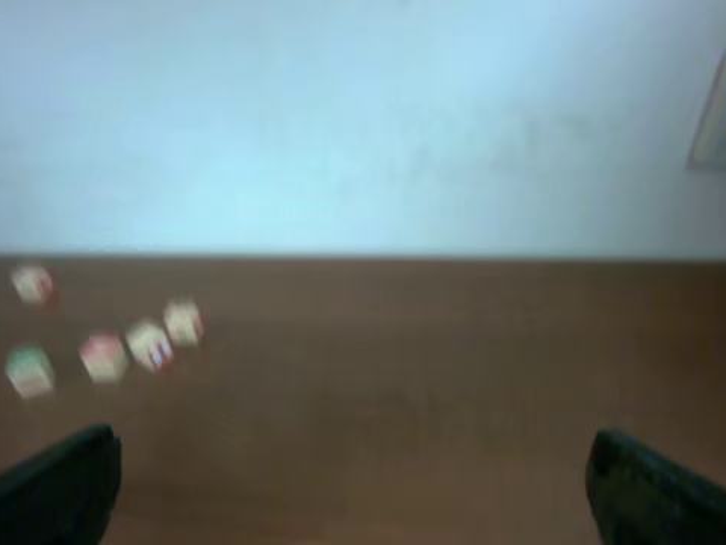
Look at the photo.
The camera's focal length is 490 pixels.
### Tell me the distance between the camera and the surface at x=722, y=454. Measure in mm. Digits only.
421

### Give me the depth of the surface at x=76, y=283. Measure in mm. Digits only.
669

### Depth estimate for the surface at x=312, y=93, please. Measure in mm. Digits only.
585

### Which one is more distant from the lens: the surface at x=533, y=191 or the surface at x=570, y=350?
surface at x=533, y=191

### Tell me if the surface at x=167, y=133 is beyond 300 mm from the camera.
yes

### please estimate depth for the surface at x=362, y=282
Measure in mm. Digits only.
650

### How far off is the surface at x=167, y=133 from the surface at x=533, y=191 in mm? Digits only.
478

